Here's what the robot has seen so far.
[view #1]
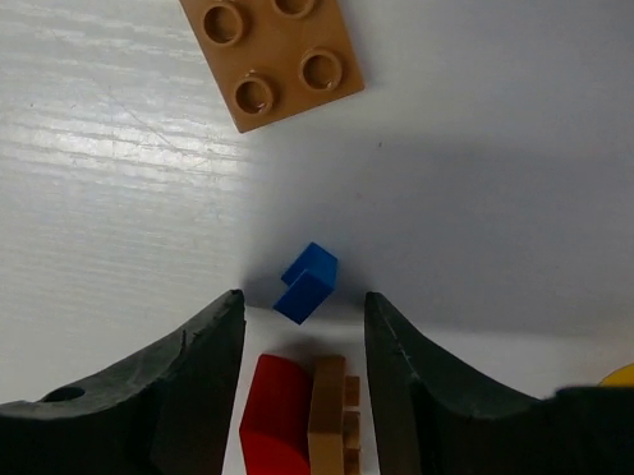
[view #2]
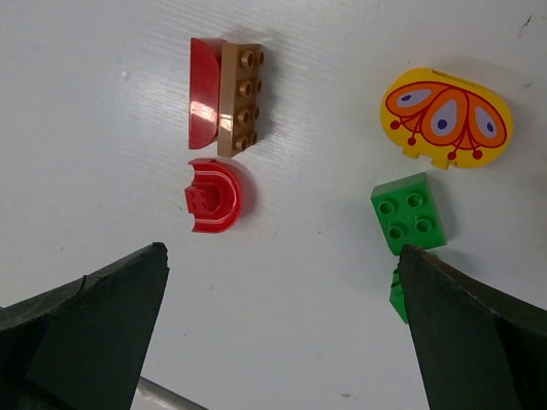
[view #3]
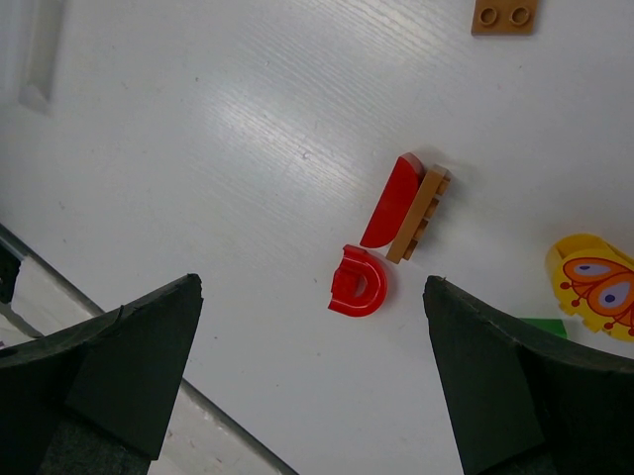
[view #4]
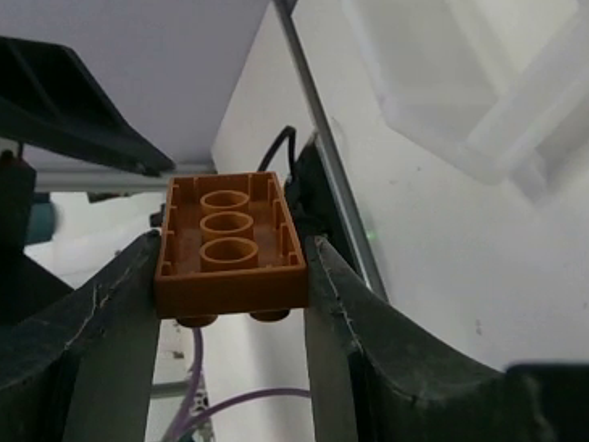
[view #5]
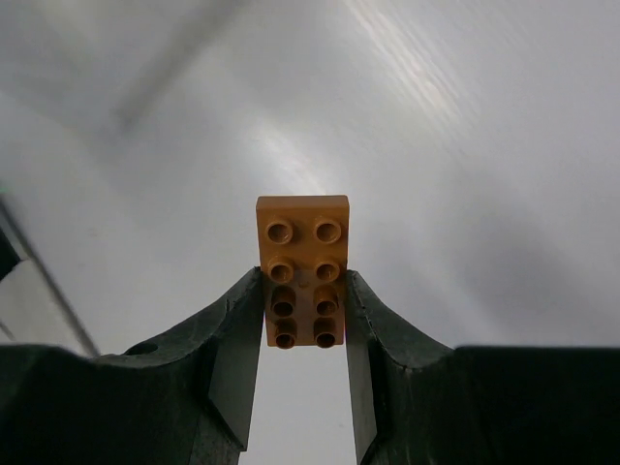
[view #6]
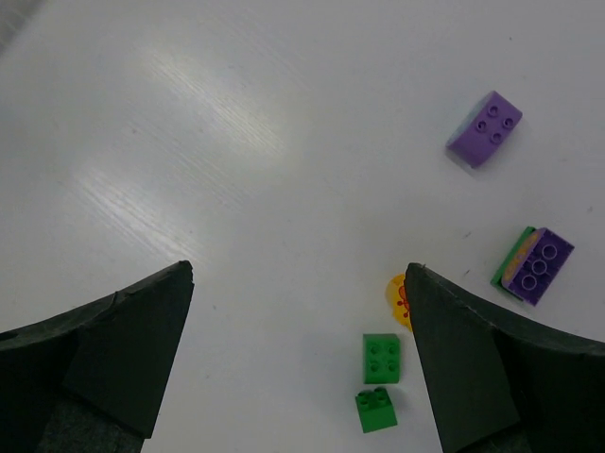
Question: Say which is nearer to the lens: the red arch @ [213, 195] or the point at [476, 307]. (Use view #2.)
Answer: The point at [476, 307] sits closer.

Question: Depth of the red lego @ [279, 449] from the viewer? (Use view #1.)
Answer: It's roughly 13.9 cm from the lens.

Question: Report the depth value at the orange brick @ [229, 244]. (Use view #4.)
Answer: I'd estimate 14.0 cm.

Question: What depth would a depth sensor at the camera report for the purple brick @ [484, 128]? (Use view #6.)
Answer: I'd say 30.9 cm.

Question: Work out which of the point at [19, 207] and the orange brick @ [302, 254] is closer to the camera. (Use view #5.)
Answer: The orange brick @ [302, 254], by the look of it.

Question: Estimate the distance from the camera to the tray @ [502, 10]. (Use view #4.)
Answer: 37.3 cm, roughly.

